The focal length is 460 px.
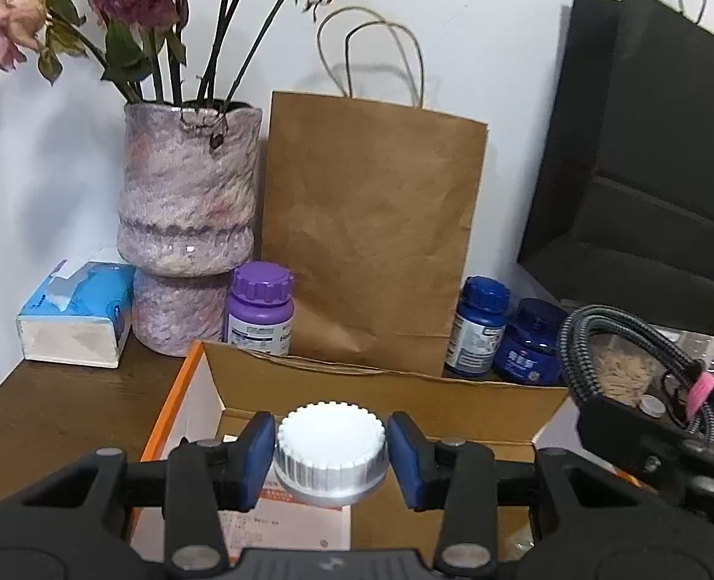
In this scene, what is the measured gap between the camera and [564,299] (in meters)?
0.40

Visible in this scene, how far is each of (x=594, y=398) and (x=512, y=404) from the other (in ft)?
0.83

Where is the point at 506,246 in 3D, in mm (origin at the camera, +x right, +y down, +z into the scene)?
(172, -50, 510)

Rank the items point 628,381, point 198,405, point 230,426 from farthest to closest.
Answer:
1. point 628,381
2. point 230,426
3. point 198,405

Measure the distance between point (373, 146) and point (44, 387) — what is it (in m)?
0.36

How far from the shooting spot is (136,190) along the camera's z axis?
0.35 meters

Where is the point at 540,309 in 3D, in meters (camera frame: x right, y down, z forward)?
(0.209, 0.021, 0.498)

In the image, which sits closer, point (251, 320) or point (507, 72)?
point (251, 320)

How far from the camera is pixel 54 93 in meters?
0.41

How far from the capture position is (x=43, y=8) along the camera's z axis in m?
0.23

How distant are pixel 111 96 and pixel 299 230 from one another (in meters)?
0.26

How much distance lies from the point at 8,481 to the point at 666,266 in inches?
23.90

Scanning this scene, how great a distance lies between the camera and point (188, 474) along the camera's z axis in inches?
3.26

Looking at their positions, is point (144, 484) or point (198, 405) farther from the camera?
point (198, 405)

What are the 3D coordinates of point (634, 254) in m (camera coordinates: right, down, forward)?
(0.270, -0.037, 0.390)

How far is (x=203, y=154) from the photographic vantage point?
0.34 metres

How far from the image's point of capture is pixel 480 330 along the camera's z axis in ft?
1.55

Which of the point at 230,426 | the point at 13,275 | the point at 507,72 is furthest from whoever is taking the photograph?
the point at 13,275

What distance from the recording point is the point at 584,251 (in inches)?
15.29

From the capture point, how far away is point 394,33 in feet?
1.35

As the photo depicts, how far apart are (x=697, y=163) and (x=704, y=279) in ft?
0.42

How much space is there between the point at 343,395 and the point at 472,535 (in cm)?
30.2
